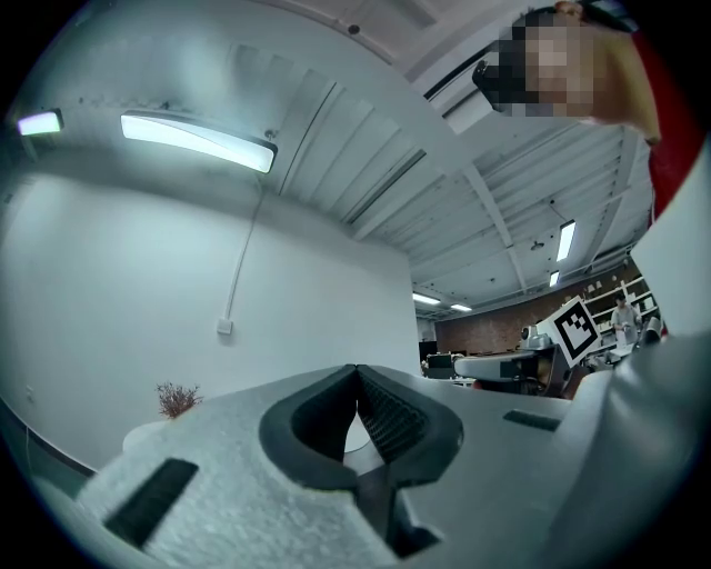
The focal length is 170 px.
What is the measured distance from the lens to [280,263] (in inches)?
49.21

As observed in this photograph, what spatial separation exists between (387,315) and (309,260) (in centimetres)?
97.7

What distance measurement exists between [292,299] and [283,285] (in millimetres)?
129

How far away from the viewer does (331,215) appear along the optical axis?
1.74 m

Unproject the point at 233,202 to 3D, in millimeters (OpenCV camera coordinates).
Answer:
(-1000, -666, 1143)

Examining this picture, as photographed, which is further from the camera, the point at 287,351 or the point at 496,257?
the point at 496,257

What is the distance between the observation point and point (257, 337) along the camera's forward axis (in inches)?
38.94

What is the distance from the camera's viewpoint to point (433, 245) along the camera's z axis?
2269mm

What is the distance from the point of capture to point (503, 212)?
155.3 cm

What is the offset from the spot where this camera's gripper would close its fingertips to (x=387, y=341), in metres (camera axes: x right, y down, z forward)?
(0.325, 0.547, 1.528)

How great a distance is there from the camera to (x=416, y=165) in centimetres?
116.9

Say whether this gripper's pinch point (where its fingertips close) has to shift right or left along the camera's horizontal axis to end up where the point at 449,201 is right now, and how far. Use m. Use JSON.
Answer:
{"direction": "right", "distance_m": 0.995}

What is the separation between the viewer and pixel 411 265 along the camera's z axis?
2808 mm

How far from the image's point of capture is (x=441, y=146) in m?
0.83

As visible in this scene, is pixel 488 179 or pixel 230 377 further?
pixel 488 179

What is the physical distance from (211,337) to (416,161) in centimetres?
193.4

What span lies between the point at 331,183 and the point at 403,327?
168.2 centimetres

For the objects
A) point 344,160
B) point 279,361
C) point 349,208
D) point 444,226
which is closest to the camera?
point 279,361

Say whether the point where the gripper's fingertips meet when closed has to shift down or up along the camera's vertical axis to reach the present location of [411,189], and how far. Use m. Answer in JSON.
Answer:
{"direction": "up", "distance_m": 0.809}

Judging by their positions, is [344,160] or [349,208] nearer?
[344,160]

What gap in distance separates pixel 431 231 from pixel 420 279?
1532 millimetres

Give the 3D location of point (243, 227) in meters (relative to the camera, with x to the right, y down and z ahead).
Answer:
(-0.868, -0.437, 1.147)

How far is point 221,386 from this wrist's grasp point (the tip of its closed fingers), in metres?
1.17

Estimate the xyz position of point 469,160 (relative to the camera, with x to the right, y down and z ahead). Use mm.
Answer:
(796, -848, 875)

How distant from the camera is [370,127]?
0.92 metres

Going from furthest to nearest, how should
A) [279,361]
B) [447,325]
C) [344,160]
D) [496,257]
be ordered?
[447,325] → [496,257] → [344,160] → [279,361]

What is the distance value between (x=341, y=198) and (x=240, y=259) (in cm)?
105.9
